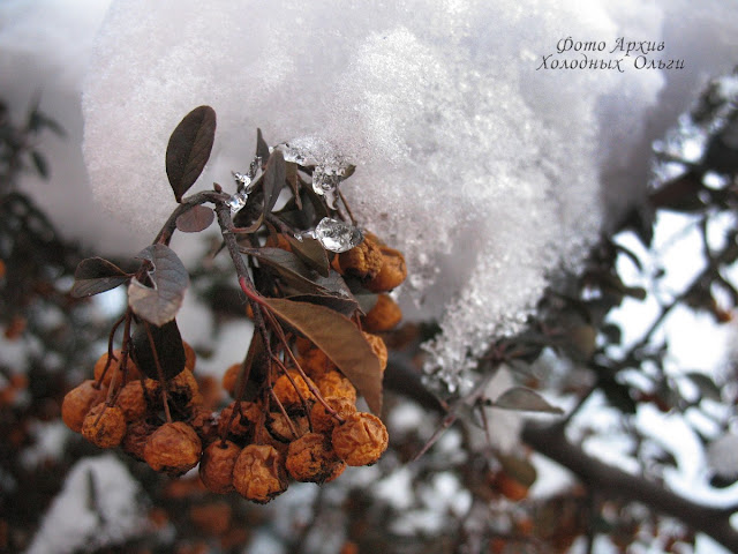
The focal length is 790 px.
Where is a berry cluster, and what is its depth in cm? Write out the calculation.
Location: (251, 427)
Edges: (90, 441), (385, 365)
Span in the image = sqrt((385 - 90)^2 + (441 - 365)^2) = 305 px
Real span ≈ 3.8 cm
Depth = focal length * real span / span in the image = 790 * 3.8 / 305 = 9.8 cm
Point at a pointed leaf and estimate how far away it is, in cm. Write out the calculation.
Location: (336, 344)
Edges: (265, 298), (381, 387)
Span in the image = sqrt((381 - 265)^2 + (387 - 298)^2) = 146 px
Real span ≈ 1.6 cm
Depth = focal length * real span / span in the image = 790 * 1.6 / 146 = 8.7 cm
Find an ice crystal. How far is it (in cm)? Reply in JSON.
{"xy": [336, 234], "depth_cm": 10.1}
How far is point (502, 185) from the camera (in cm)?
13.6
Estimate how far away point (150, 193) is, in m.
0.116
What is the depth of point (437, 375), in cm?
13.4
